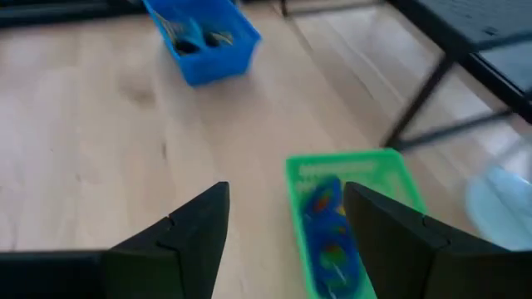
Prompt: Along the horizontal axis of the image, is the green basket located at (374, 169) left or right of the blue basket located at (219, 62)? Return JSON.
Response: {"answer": "right"}

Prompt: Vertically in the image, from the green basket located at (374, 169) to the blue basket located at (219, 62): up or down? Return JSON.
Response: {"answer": "up"}

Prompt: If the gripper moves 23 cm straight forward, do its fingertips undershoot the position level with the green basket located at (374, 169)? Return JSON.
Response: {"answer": false}

